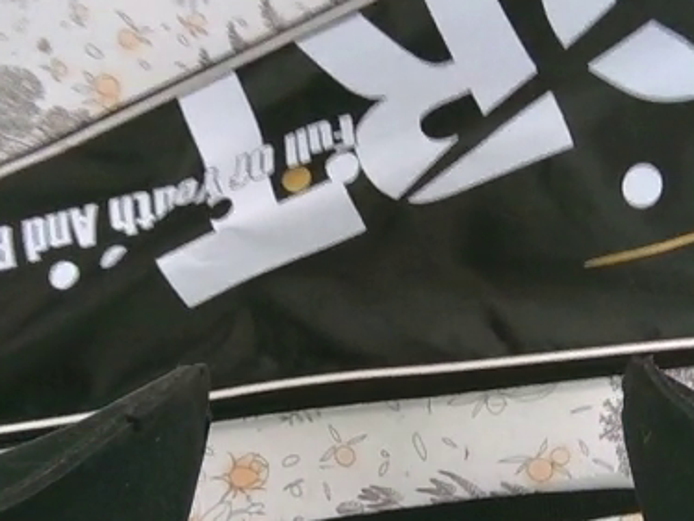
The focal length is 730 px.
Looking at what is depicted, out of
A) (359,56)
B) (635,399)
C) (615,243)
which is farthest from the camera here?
(359,56)

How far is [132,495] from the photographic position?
112 mm

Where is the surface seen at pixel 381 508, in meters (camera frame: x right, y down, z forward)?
(0.016, 0.114, 0.331)

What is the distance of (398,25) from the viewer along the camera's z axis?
12.40 inches

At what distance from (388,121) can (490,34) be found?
0.184 feet

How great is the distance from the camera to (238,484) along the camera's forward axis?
342 mm

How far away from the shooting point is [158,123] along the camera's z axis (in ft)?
1.09

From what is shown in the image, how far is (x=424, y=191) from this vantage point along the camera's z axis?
0.29 meters

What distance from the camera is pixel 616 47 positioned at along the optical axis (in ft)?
0.93

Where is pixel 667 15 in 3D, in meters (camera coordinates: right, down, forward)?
(0.127, -0.097, 0.280)

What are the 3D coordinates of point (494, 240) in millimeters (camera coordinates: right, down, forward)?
(60, -8, 291)

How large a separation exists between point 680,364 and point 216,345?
0.650 feet

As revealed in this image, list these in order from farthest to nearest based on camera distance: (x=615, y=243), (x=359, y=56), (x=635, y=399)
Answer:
(x=359, y=56)
(x=615, y=243)
(x=635, y=399)

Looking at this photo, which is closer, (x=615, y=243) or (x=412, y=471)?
(x=615, y=243)

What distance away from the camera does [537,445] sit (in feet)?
1.05

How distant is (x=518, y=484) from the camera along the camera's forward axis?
32.1 centimetres

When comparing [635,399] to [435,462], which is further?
[435,462]

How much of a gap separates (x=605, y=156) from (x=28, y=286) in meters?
0.25

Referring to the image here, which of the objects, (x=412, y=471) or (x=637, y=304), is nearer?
(x=637, y=304)

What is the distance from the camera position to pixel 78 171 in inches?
13.14

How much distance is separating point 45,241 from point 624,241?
24.3 centimetres

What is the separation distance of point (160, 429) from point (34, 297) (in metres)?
0.22

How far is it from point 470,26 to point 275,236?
4.68 inches
